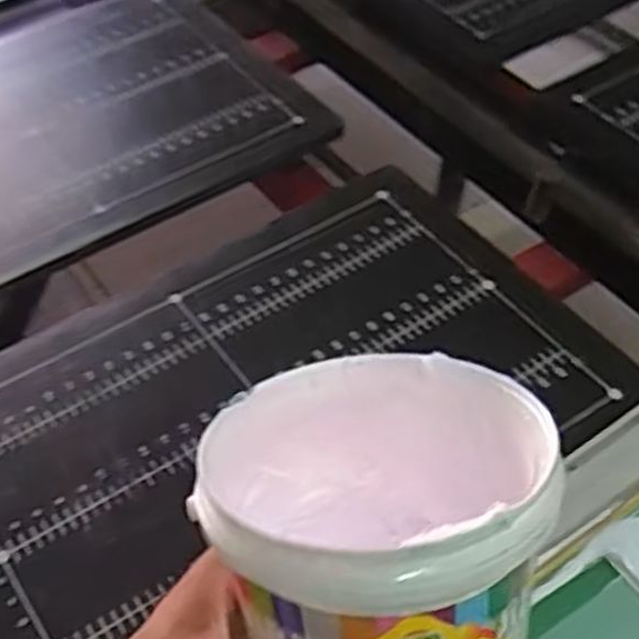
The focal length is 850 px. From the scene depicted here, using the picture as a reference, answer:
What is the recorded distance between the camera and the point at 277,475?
354 millimetres

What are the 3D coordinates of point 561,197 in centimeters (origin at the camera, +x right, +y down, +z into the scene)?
(22.2, -10.8, 82.9)

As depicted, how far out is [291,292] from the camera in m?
0.811

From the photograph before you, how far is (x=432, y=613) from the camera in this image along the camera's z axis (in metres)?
0.264

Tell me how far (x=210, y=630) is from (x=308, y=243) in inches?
21.69

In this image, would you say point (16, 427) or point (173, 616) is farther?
point (16, 427)

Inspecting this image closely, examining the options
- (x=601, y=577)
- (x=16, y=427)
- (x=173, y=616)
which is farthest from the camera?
(x=16, y=427)

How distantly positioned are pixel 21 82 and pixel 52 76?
1.45 inches

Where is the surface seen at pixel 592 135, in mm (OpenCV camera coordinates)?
(285, -188, 955)

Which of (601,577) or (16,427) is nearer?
(601,577)

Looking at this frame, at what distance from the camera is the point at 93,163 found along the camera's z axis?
937 millimetres

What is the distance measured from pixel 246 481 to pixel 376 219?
553 mm

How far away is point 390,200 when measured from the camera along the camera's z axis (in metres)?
0.872

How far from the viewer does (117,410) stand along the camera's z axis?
709 millimetres

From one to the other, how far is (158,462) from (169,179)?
0.342 meters

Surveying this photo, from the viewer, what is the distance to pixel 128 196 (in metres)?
0.892

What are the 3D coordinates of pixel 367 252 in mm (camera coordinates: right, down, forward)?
(44, -60, 838)

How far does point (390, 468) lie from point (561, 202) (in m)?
0.527

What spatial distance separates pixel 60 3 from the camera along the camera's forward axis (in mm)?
1172

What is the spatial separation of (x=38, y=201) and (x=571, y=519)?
0.642 metres

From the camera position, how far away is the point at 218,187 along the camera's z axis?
3.005 feet

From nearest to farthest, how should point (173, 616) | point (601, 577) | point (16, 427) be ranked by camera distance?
point (173, 616), point (601, 577), point (16, 427)
